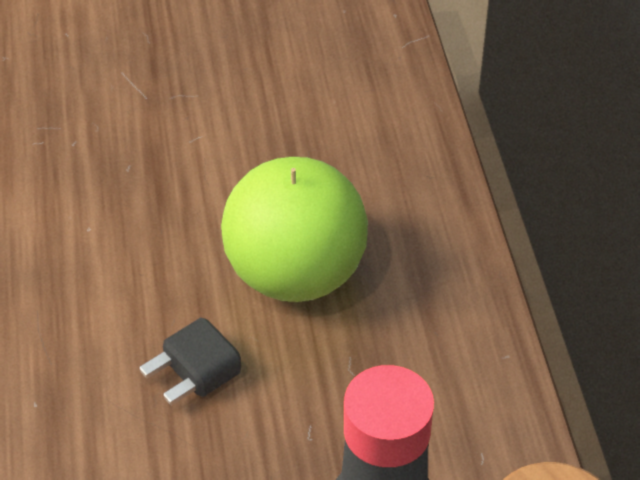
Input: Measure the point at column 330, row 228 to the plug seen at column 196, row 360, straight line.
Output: 98 mm
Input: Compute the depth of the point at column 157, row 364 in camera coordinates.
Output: 765 mm
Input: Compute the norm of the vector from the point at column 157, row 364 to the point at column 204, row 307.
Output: 54 mm
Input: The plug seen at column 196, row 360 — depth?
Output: 757 mm
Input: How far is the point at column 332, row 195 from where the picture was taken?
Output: 766 mm
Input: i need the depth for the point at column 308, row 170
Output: 774 mm
